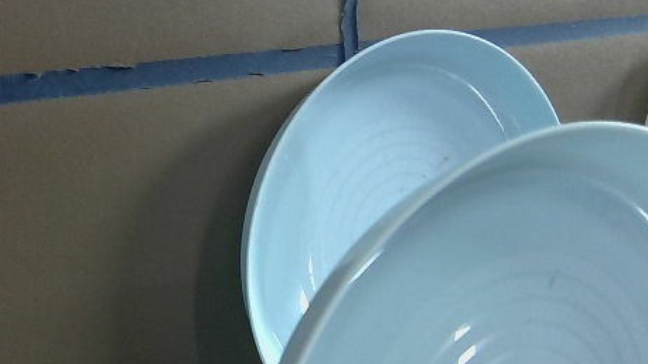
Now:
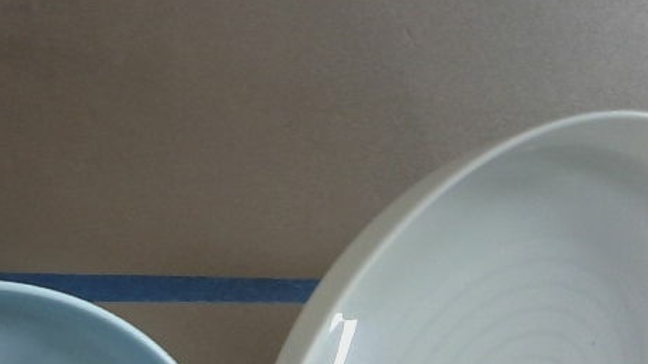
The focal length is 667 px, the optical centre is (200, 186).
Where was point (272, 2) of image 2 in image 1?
out of view
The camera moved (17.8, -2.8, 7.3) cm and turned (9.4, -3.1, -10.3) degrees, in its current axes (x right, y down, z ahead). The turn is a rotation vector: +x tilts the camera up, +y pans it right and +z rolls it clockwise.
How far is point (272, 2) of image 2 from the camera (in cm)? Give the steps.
In image 1: out of view, so can't triangulate
Estimated depth ~ 25.2 cm
